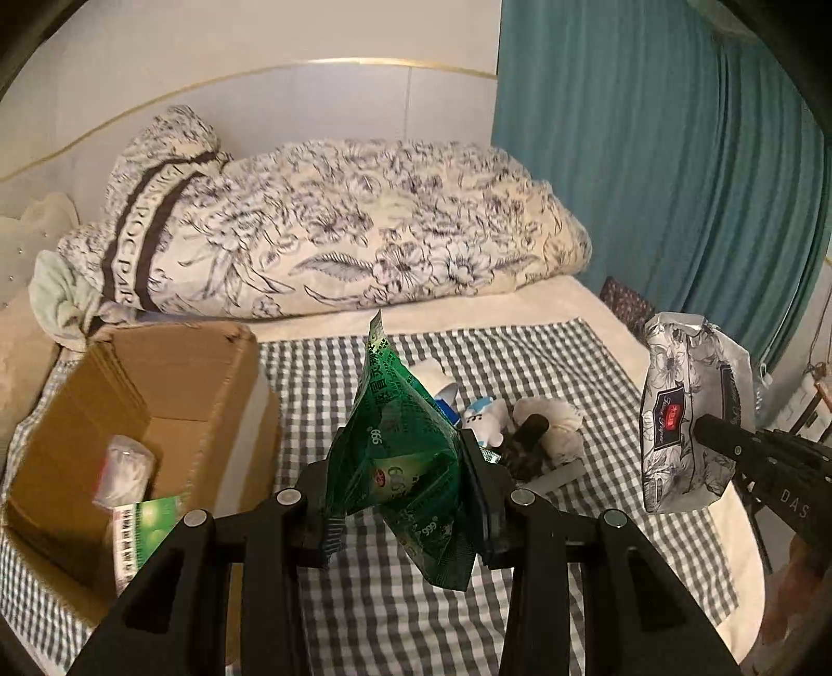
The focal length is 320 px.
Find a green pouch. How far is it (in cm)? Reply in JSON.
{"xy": [394, 458], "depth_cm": 9.3}
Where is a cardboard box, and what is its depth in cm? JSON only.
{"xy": [189, 390], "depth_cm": 30.6}
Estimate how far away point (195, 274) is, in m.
0.425
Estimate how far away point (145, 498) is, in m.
0.249
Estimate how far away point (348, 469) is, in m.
0.093
